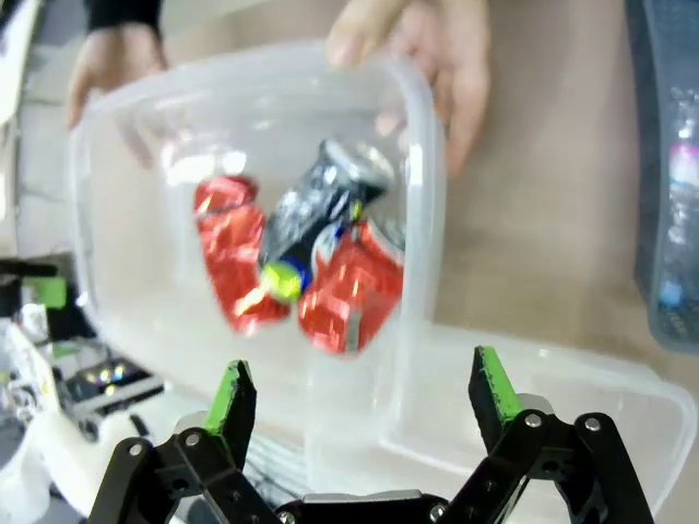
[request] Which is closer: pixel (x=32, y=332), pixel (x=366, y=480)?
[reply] pixel (x=366, y=480)
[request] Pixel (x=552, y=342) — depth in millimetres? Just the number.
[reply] 321
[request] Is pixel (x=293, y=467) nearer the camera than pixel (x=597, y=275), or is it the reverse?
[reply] pixel (x=597, y=275)
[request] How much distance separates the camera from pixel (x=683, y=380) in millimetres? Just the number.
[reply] 258
